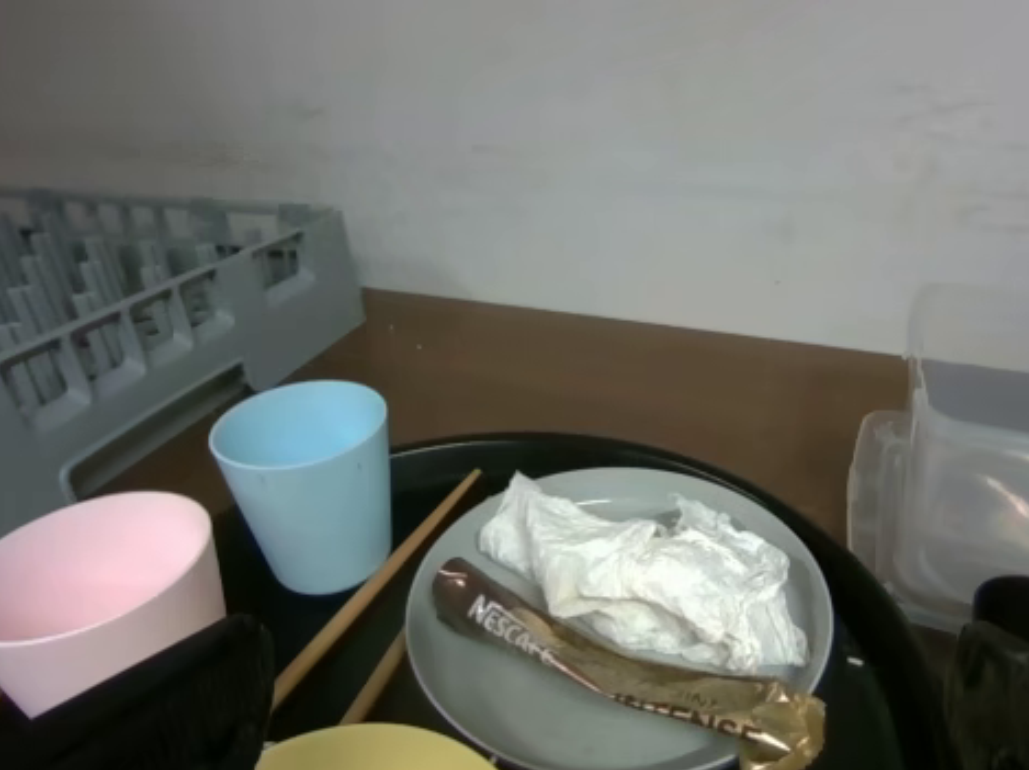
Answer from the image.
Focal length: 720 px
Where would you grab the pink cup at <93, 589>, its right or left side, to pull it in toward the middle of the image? right
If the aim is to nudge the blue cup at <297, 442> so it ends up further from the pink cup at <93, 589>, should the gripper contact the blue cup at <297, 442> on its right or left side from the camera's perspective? left
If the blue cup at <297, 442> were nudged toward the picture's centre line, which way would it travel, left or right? right
